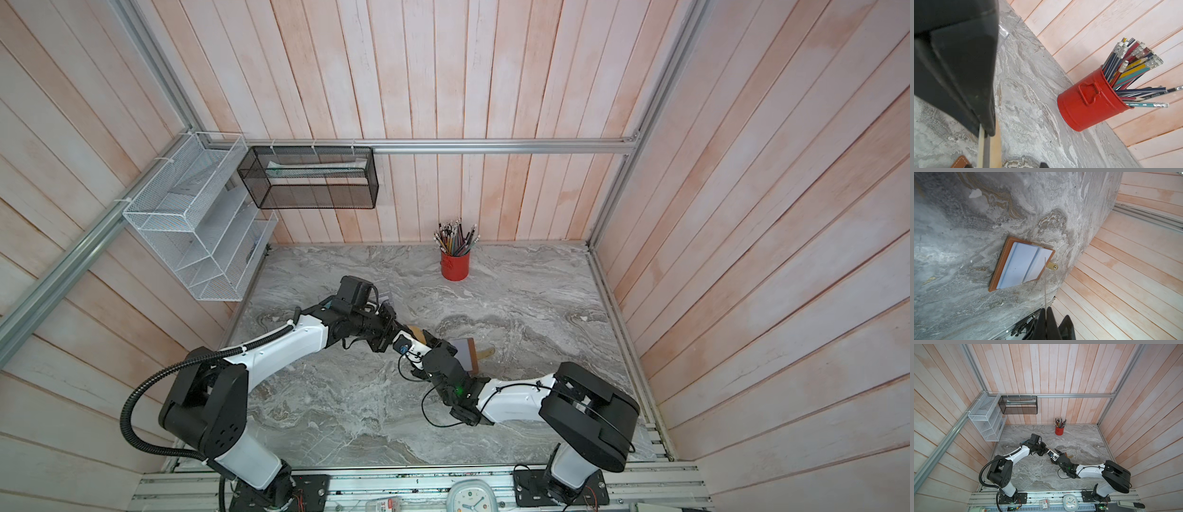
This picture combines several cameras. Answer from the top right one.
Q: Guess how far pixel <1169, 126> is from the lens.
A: About 56.6cm from the camera.
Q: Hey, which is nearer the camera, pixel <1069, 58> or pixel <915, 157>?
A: Going with pixel <915, 157>.
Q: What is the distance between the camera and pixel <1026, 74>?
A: It's roughly 38.4cm from the lens.
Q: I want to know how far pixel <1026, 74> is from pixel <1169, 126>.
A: Roughly 42.6cm.
